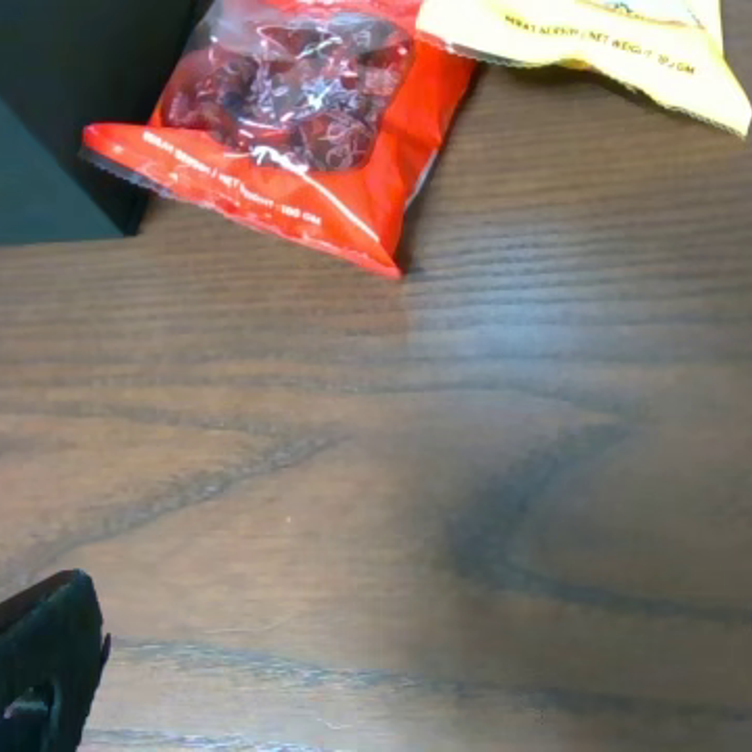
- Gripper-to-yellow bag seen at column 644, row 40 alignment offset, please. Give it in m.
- Shift it 0.069 meters to the right and 0.078 meters up.
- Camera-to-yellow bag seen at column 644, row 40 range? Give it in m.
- Depth: 0.209 meters.
